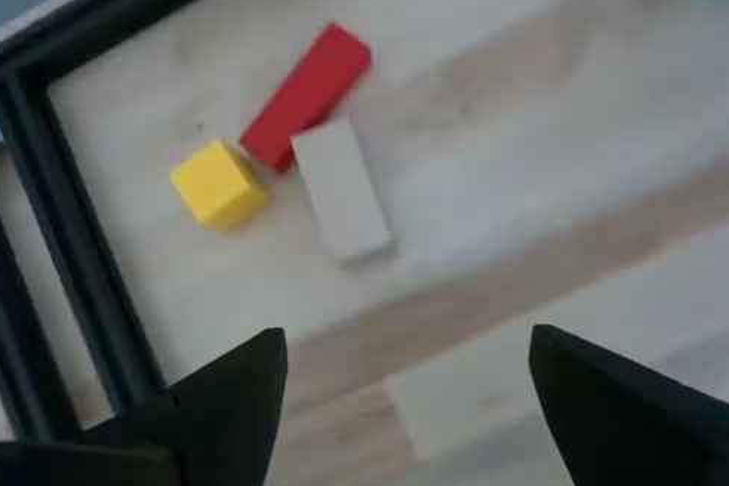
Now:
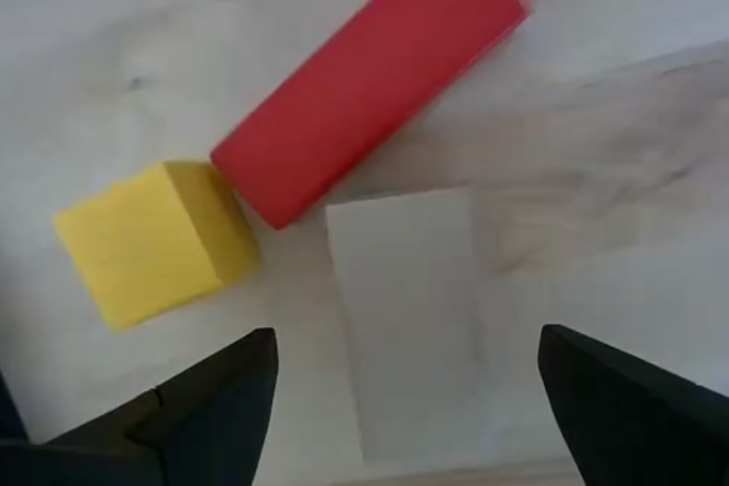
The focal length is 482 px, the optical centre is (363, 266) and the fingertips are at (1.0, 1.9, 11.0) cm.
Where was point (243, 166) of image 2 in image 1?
[256, 142]
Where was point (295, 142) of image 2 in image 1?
[278, 125]
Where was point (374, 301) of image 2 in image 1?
[323, 184]
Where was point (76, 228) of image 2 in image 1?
[180, 177]
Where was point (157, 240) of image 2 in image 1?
[220, 174]
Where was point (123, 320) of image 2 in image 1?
[204, 216]
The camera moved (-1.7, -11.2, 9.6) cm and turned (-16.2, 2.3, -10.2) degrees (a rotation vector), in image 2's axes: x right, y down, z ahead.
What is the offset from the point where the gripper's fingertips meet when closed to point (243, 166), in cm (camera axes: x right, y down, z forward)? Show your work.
In image 1: (256, 142)
Lens distortion: small
Corrected for the turn = (256, 142) rotated by (16.2, -2.3, 10.2) degrees = (260, -43)
Shift in y = -43 - 166 = -209 px
Pixels from centre = -43 - 266 = -309 px
Depth = (focal length * move down - pixels from centre * move ahead) / shift = (482 * (-11.2) - (-309) * 9.6) / (-209) = (-5398.4 - (-2966.4)) / (-209) = -2432 / (-209) = 11.6 cm
Right of the camera = (x - centre x) * depth / focal length = (243 - 363) * 11.6 / 482 = -2.9 cm
Down from the camera = (y - centre y) * depth / focal length = (166 - 266) * 11.6 / 482 = -2.4 cm
Offset = (right, down, depth) - fingertips = (-2.9, -2.4, 11.6) - (1.0, 1.9, 11.0) = (-3.9, -4.3, 0.6) cm
Between the fingers? no
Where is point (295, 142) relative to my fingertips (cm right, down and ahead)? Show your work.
In image 1: (278, 125)
Lens distortion: small
Corrected for the turn = (278, 125) rotated by (16.2, -2.3, 10.2) degrees = (288, -60)
Shift in y = -60 - 142 = -202 px
Pixels from centre = -60 - 266 = -326 px
Depth = (focal length * move down - pixels from centre * move ahead) / shift = (482 * (-11.2) - (-326) * 9.6) / (-202) = (-5398.4 - (-3129.6)) / (-202) = -2268.8 / (-202) = 11.2 cm
Right of the camera = (x - centre x) * depth / focal length = (295 - 363) * 11.2 / 482 = -1.6 cm
Down from the camera = (y - centre y) * depth / focal length = (142 - 266) * 11.2 / 482 = -2.9 cm
Offset = (right, down, depth) - fingertips = (-1.6, -2.9, 11.2) - (1.0, 1.9, 11.0) = (-2.6, -4.8, 0.2) cm
Between the fingers? no
